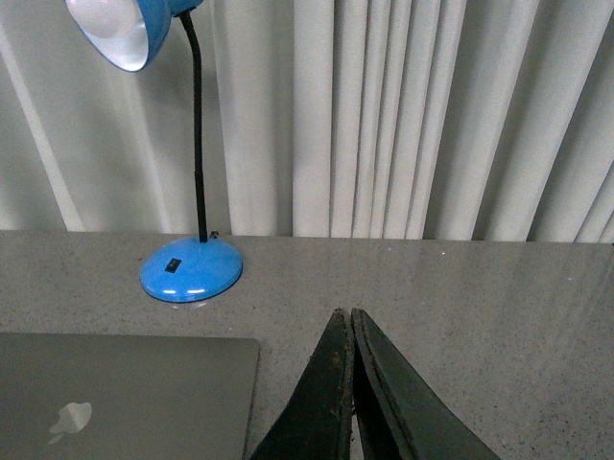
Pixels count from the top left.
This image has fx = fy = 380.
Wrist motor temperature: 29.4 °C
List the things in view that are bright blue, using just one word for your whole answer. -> Lamp
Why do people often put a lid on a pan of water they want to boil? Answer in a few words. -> To keep the heat in
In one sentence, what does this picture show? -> A blue desk lamp and a closed grey laptop sit on a grey-brown surface in front of pale curtains, with a dark gripper reaching in from the bottom.
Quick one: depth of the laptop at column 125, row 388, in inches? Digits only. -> 14.3
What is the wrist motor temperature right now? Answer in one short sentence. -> The wrist motor temperature is 29.4 °C.
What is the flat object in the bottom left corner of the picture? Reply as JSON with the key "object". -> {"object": "laptop"}
